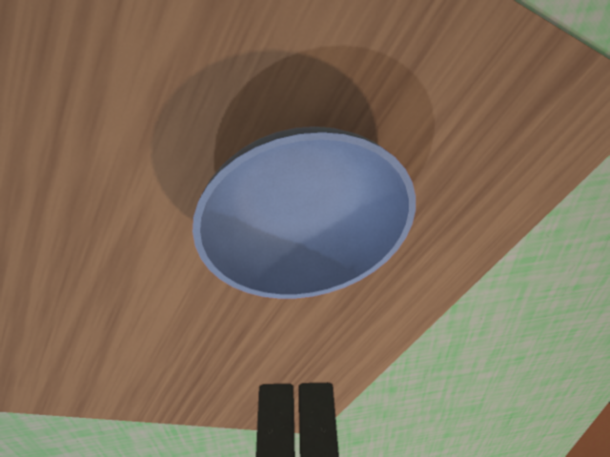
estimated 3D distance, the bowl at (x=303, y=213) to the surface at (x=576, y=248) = 18.2 cm
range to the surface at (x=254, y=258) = 25.1 cm
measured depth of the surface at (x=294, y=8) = 18.4 cm
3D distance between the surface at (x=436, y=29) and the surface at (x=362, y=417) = 33.0 cm
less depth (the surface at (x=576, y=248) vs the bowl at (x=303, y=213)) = the bowl at (x=303, y=213)
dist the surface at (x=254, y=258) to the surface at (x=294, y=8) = 11.7 cm
